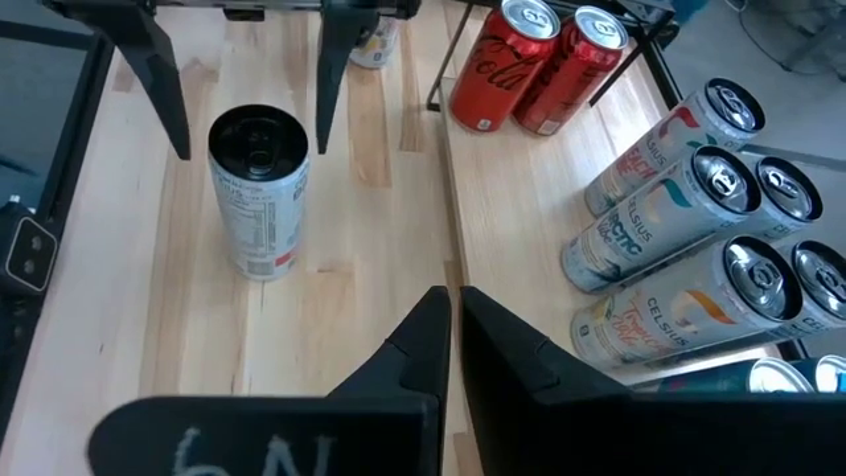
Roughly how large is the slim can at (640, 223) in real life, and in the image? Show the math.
True size ≈ 15.9 cm
Opposite edges: (562, 263), (748, 170)
Size in the image = √((748 − 562)² + (263 − 170)²) = 208 px
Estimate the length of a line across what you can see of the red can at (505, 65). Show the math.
True size ≈ 6.0 cm
Opposite edges: (475, 44), (530, 82)
Size in the image = √((530 − 475)² + (82 − 44)²) = 67 px
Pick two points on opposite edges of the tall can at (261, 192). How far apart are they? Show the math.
True size ≈ 5.0 cm
Opposite edges: (216, 192), (302, 192)
Size in the image = 302 − 216 = 86 px
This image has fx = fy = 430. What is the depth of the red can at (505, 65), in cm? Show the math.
Distance from the camera = focal length × true size ÷ size in the image = 430 × 6.0 ÷ 67 = 38.5 cm
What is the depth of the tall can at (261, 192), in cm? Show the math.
Distance from the camera = focal length × true size ÷ size in the image = 430 × 5.0 ÷ 86 = 25.0 cm
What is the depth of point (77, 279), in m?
0.325
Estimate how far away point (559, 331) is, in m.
0.374
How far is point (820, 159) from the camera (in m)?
2.337
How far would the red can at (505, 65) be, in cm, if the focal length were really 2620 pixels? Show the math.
Distance from the camera = focal length × true size ÷ size in the image = 2620 × 6.0 ÷ 67 = 234.6 cm
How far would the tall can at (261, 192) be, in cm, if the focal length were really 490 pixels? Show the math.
Distance from the camera = focal length × true size ÷ size in the image = 490 × 5.0 ÷ 86 = 28.5 cm
